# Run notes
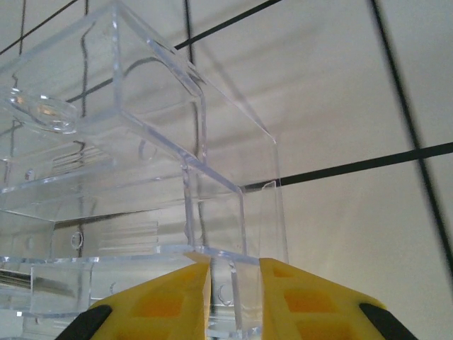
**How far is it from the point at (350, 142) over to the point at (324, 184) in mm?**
Roughly 21mm.

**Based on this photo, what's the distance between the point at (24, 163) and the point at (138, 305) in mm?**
It's about 221mm.

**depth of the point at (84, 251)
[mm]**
Its depth is about 187mm.

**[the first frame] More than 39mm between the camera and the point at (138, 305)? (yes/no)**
Yes.

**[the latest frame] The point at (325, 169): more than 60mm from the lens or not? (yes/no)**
Yes.

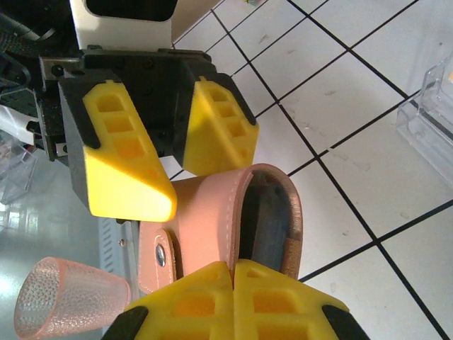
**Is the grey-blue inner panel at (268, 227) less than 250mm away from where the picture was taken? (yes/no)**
Yes.

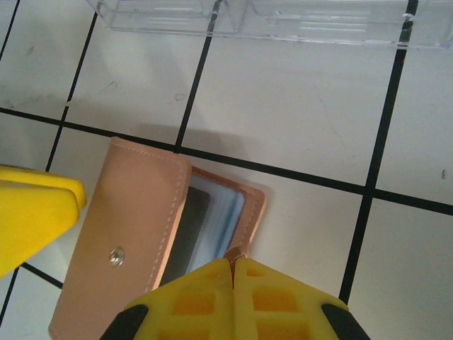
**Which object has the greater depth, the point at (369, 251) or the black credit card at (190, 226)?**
That would be the black credit card at (190, 226).

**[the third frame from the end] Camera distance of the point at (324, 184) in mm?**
It's about 123mm away.

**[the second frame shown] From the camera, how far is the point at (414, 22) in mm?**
Approximately 292mm.

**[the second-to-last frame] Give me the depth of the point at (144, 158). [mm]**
About 107mm.

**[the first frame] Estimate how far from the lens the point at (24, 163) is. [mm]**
The depth is 228mm.

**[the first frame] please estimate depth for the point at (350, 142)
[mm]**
Estimated at 121mm.

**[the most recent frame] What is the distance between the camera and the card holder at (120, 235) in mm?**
125mm or so.

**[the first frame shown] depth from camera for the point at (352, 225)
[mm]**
115mm, roughly.

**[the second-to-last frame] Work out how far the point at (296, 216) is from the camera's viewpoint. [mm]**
Maybe 114mm.

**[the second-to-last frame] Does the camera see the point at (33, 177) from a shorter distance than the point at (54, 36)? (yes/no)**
No.

